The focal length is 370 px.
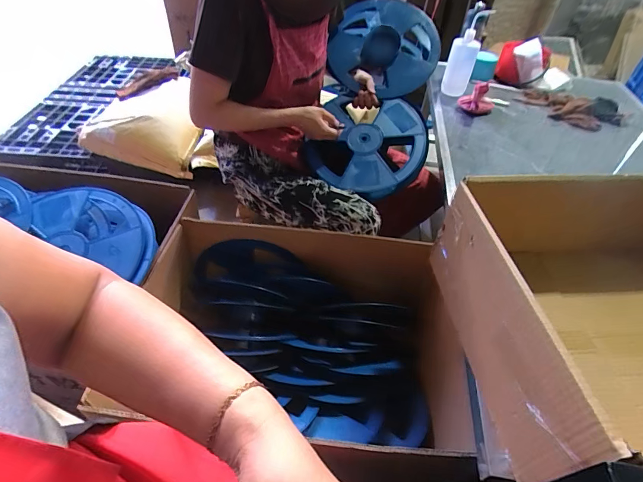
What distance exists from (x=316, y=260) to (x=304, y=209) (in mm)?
135

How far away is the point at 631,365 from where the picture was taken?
0.60 meters

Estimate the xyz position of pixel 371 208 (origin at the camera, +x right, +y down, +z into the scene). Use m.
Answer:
(0.121, -0.079, 0.890)

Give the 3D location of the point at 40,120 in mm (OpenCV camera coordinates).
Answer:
(-1253, -539, 1628)

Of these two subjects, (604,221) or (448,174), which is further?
(448,174)

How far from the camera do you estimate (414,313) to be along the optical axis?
0.86 metres

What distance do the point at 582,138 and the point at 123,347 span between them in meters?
1.43

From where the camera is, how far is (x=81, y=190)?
82.3 centimetres

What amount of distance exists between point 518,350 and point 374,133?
711mm

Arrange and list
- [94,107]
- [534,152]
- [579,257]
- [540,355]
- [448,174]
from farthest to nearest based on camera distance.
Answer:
[94,107], [534,152], [448,174], [579,257], [540,355]

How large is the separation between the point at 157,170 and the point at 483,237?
1302 millimetres

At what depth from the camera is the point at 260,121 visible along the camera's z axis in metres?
0.94

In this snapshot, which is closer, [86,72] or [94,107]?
[94,107]

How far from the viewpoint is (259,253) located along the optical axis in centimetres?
92.4

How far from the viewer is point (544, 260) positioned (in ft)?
2.53

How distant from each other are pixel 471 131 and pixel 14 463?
1303 mm

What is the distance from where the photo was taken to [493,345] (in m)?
0.51

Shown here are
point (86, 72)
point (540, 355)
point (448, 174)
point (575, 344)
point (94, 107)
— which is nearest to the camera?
point (540, 355)

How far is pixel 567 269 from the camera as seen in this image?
77.3 centimetres

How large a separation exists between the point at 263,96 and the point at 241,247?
0.38m

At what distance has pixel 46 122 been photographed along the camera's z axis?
162.1cm

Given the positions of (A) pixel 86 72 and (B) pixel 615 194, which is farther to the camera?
(A) pixel 86 72

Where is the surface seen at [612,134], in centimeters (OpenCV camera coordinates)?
(97.7, -35.8, 122.9)
